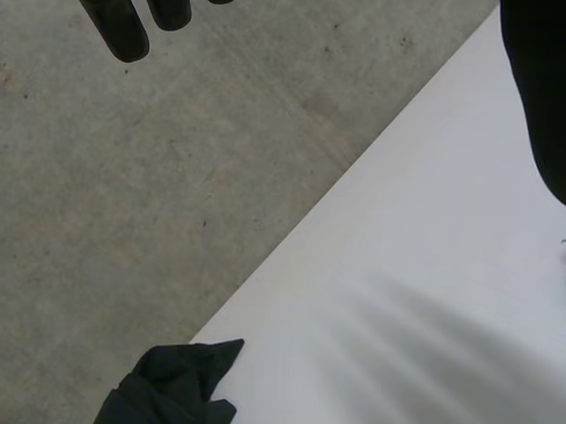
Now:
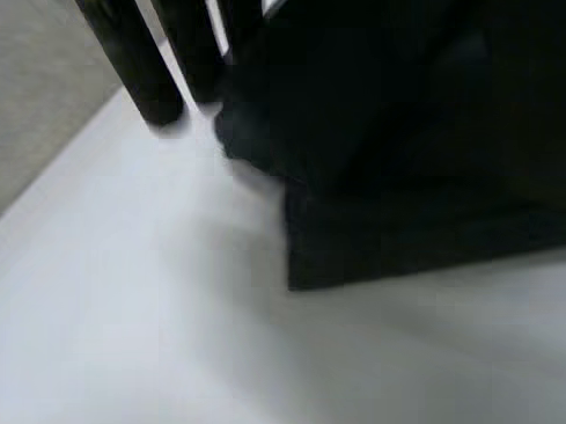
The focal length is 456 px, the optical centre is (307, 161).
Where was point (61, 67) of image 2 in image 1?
[302, 158]
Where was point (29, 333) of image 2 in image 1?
[290, 392]
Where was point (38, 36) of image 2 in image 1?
[288, 134]
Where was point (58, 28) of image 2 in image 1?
[301, 127]
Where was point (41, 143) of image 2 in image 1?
[282, 217]
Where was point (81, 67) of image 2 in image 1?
[316, 157]
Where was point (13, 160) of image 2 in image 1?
[263, 230]
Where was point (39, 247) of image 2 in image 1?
[289, 316]
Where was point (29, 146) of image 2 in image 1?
[275, 220]
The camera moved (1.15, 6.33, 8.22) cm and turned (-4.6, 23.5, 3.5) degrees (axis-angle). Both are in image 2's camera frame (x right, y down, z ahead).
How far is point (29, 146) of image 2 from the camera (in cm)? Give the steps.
Same point in image 1: (275, 220)
Lens distortion: small
Corrected for the turn = (275, 220) rotated by (4.6, -23.5, -3.5) degrees = (74, 196)
Shift in y = 196 − 146 = 50 px
Pixels from centre = 196 − 161 = 35 px
Depth = (focal length × move down − pixels from centre × move ahead) / shift = (456 × 6.33 − 35 × 8.22) / 50 = (2886.48 − 287.7) / 50 = 2598.78 / 50 = 52.0 cm
